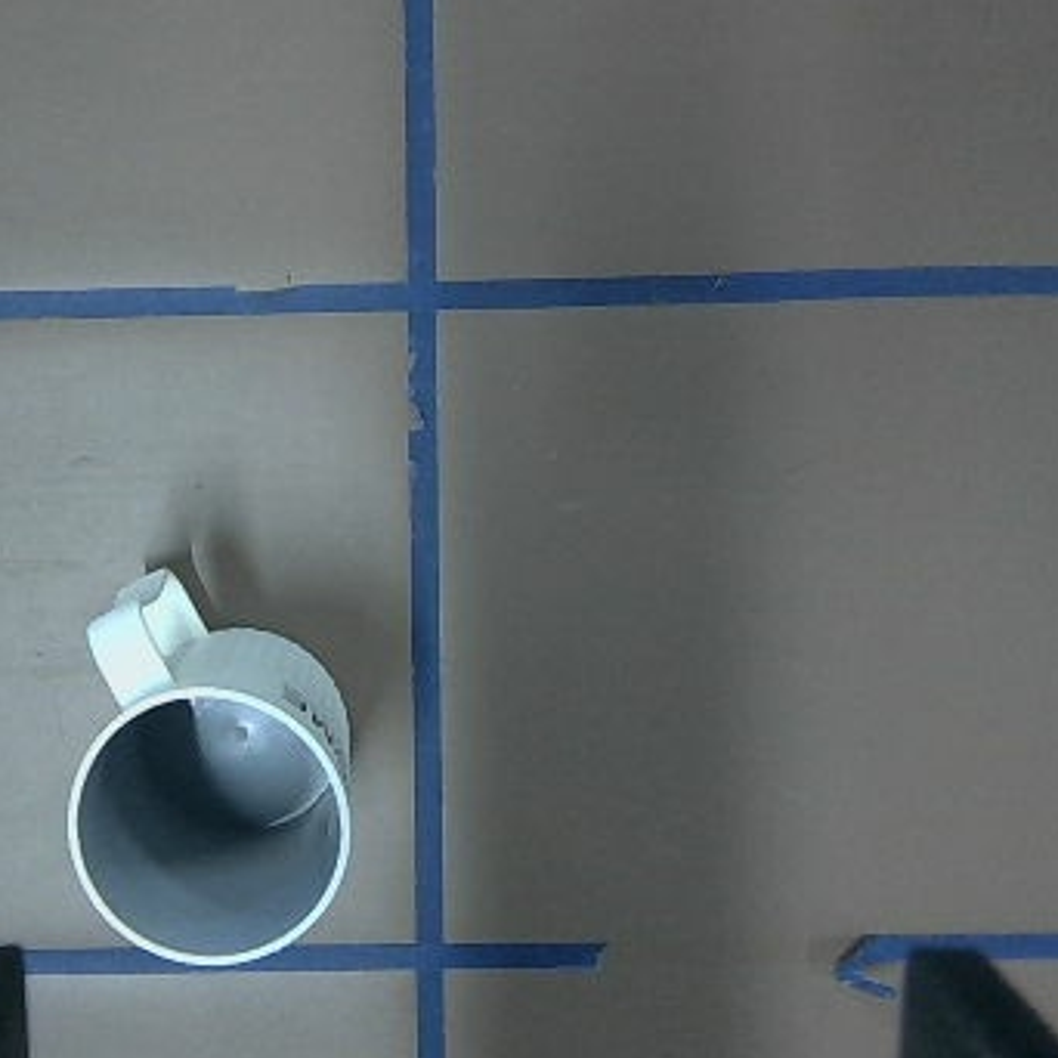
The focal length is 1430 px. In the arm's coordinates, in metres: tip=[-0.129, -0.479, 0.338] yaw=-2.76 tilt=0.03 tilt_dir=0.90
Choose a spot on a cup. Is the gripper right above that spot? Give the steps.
Cup: pixel (205, 812)
Spot straight below the gripper: (405, 517)
Gap right in the image ≈ -0.071 m
Gap up in the image ≈ -0.104 m
Image right, in the arm's axes = (cos(yaw), sin(yaw)) = (cos(-2.76), sin(-2.76)) = (-0.928, -0.372)
Image up, in the arm's axes = (-sin(yaw), cos(yaw)) = (0.372, -0.928)
Move = gap right × image right + gap up × image up = -0.071 × (-0.928, -0.372) + (-0.104) × (0.372, -0.928) = (0.027, 0.123) m
New position = tip + move = (-0.129, -0.479) + (0.027, 0.123) = (-0.102, -0.356) m
Distance to move = √(0.027² + 0.123²) = 0.126 m
Lined up (within 0.02 m)? 0.126 ≥ 0.02, so no
